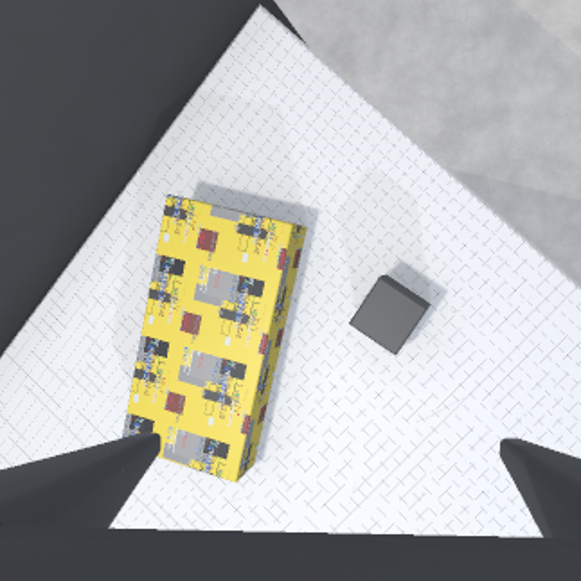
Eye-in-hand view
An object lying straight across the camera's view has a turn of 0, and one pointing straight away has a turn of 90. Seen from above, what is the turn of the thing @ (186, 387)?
77°
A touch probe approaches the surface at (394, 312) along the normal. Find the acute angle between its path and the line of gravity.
0°
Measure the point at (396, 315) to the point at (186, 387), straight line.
15 centimeters
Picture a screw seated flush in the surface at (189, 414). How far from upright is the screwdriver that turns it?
0°
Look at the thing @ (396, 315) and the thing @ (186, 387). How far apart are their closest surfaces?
5 centimeters
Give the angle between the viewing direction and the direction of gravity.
16°
